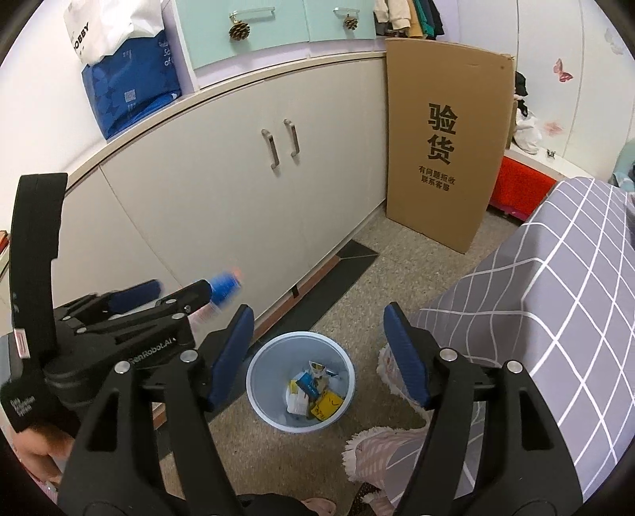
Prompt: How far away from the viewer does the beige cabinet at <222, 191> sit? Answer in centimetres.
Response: 50.3

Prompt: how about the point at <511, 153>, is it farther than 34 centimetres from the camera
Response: Yes.

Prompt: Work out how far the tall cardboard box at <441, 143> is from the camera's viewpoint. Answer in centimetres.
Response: 73.3

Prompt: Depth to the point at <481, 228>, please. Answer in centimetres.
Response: 102.9

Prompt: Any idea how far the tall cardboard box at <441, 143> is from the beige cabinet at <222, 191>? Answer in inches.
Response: 28.4

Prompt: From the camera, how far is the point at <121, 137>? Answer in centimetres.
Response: 28.5

